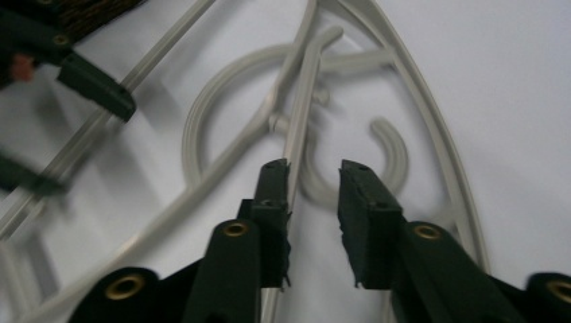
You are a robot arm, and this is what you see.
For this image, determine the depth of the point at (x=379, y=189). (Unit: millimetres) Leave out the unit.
83
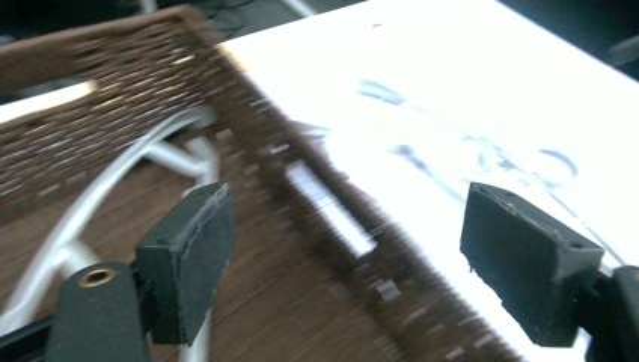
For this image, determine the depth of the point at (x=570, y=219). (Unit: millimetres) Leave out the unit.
346
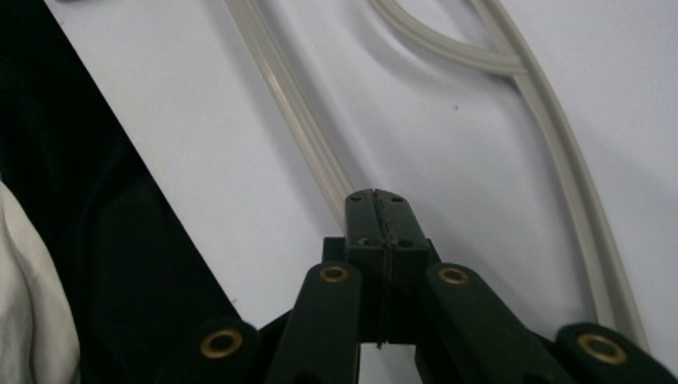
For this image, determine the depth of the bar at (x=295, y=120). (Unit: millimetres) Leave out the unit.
152
